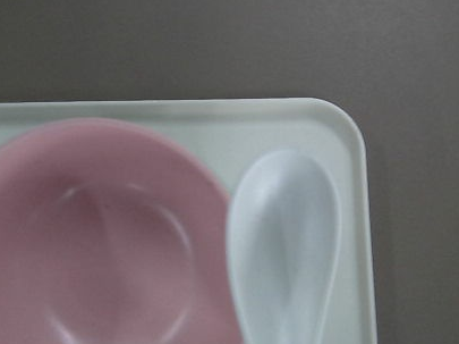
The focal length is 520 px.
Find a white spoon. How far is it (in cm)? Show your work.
Location: (282, 227)
Endpoints: (235, 304), (326, 304)
Apparent size = 326 - 235 = 91 px
Actual size ≈ 2.8 cm
Distance from the camera = focal length × actual size / apparent size = 520 × 2.8 / 91 = 16.0 cm
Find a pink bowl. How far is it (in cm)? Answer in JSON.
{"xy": [83, 318], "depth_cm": 26.7}
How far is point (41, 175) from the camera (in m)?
0.244
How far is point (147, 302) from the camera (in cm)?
27.1
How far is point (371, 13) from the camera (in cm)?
34.0
